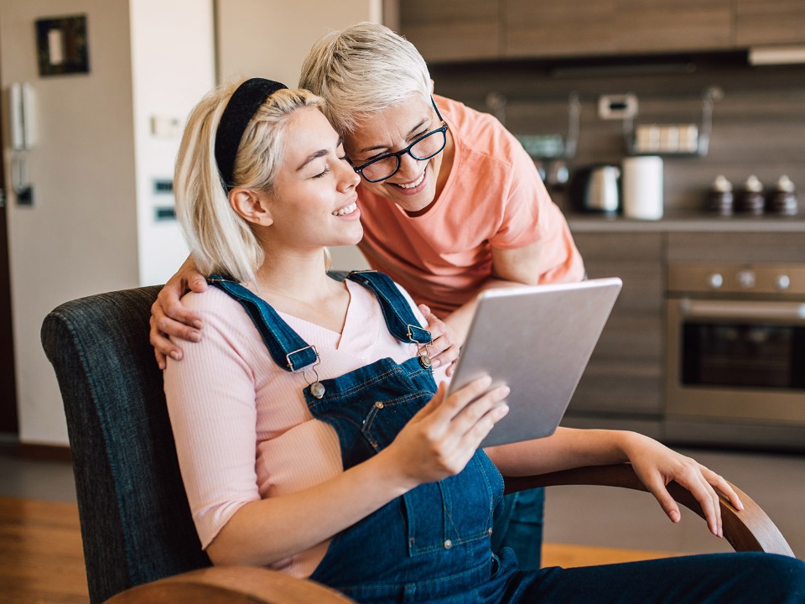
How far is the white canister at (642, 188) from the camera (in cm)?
384.8
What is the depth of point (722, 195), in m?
3.881
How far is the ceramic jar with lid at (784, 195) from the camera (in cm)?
380.5
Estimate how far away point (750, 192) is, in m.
3.832
